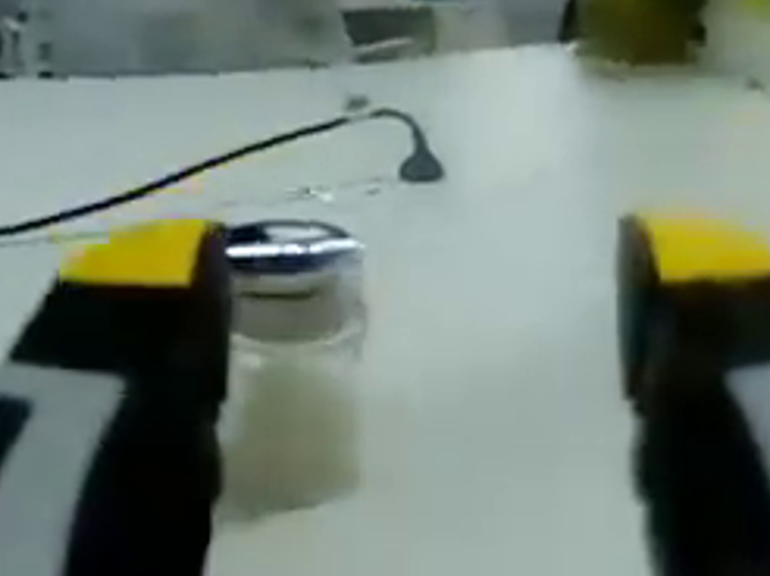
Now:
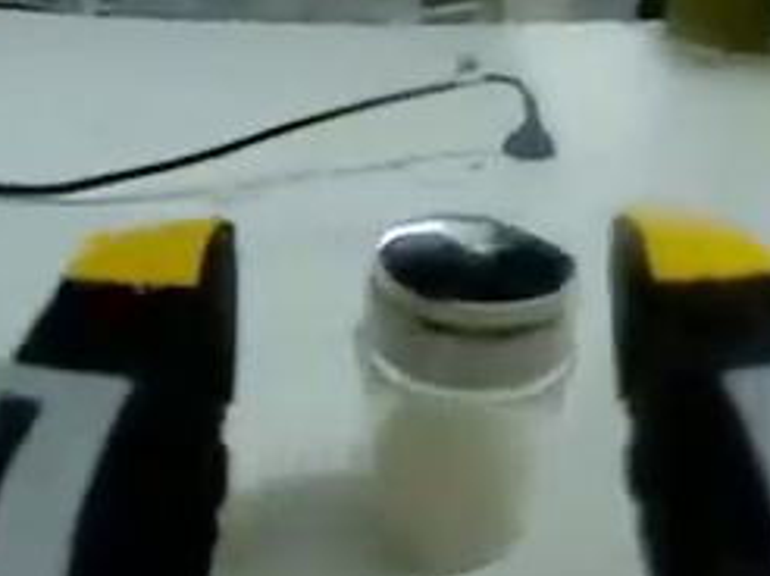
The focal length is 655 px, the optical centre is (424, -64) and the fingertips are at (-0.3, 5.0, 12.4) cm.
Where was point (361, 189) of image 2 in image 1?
[271, 216]
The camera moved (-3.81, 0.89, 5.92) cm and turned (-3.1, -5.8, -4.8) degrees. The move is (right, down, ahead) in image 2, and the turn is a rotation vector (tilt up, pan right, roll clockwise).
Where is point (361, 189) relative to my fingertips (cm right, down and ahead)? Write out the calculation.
Same point in image 1: (271, 216)
Lens distortion: too large to triangulate
Estimated depth ≈ 36.9 cm
Right of the camera ≈ -3.7 cm
Down from the camera ≈ 15.1 cm
Offset = (right, down, depth) - fingertips = (-3.7, 15.1, 36.9) - (-0.3, 5.0, 12.4) = (-3.4, 10.1, 24.5) cm
If I closed now, would that point be between the fingertips? no
